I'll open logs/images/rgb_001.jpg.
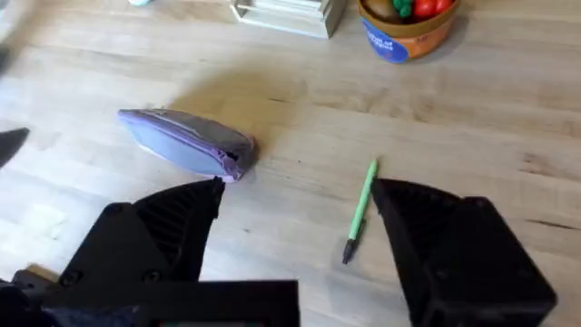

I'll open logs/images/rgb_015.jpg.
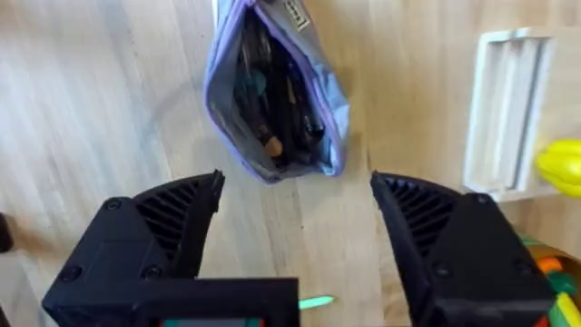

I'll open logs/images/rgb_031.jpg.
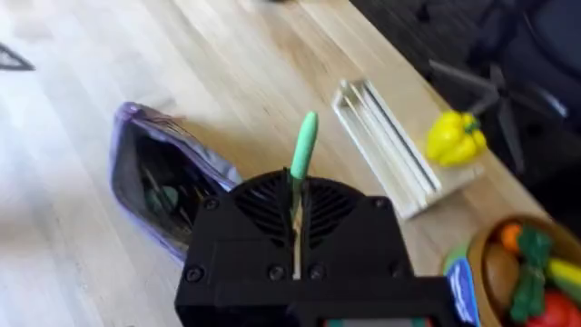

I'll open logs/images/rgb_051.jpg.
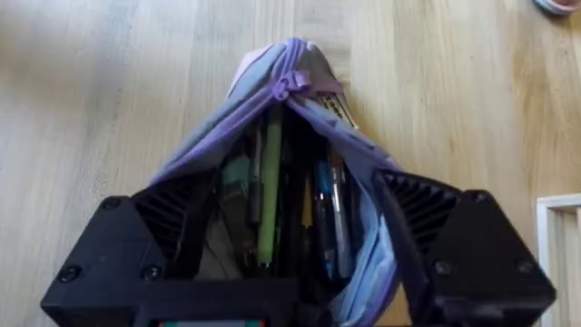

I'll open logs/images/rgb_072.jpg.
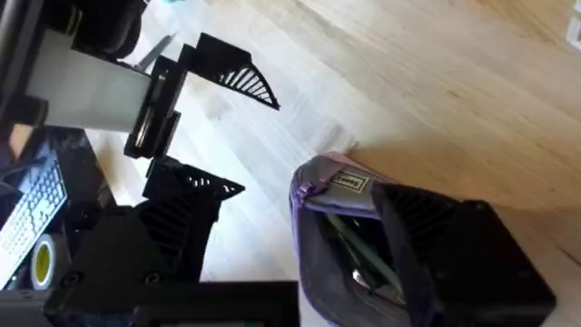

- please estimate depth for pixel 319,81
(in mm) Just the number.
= 425
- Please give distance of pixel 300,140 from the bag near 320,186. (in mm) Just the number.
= 136
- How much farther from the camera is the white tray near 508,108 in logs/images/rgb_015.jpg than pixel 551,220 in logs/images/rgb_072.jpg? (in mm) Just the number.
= 113
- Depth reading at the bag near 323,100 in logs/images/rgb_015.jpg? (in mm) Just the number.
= 282
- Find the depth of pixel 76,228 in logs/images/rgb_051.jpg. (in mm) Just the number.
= 224
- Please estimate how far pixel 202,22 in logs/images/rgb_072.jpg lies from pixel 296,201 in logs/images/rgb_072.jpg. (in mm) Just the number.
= 415
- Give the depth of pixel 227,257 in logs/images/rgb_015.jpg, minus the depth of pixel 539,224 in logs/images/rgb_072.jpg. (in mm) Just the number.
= 130
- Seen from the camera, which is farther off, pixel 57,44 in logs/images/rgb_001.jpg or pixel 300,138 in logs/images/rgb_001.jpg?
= pixel 57,44 in logs/images/rgb_001.jpg
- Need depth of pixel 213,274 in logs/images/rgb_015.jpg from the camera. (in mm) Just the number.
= 415
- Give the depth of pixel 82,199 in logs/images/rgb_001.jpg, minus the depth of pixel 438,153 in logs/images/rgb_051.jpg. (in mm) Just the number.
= 288
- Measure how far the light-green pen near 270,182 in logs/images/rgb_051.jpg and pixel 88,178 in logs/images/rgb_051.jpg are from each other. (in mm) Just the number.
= 129
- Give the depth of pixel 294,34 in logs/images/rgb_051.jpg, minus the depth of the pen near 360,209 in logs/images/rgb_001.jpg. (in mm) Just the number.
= -156
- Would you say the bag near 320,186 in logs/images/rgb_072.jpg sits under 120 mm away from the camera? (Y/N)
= N
